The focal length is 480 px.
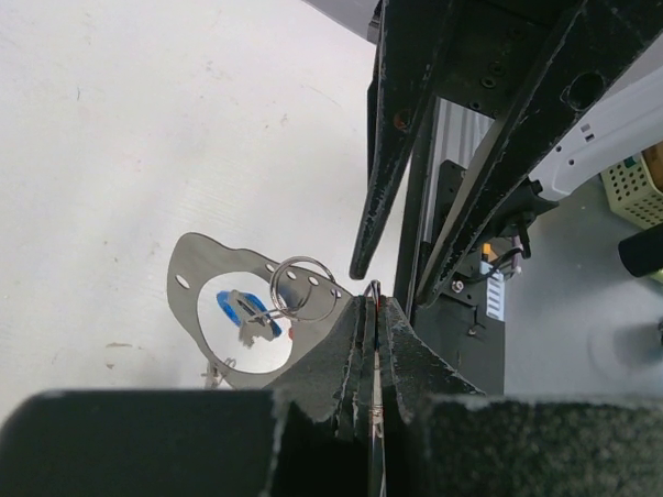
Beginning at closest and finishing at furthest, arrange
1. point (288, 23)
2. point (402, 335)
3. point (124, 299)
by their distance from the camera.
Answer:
point (402, 335)
point (124, 299)
point (288, 23)

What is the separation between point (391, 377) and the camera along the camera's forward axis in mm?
83

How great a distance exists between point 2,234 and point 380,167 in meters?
0.35

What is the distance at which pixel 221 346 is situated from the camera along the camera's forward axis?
42.3 cm

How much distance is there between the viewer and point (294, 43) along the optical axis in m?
0.60

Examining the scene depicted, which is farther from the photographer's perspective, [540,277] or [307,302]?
[540,277]

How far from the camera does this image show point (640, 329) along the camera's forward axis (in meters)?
0.69

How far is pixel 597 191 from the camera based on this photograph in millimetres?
790

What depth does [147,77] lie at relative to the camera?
1.605 ft

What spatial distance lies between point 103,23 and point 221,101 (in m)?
0.13

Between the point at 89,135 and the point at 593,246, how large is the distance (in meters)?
0.69

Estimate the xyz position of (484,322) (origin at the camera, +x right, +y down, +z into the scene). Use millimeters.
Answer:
(183, 89, 555)

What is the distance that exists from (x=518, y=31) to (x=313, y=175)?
16.25 inches

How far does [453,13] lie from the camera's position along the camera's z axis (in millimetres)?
120

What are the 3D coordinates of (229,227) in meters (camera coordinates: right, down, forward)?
(-0.095, -0.020, 0.464)

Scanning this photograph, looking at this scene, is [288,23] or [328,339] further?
[288,23]

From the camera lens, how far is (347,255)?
1.668 ft
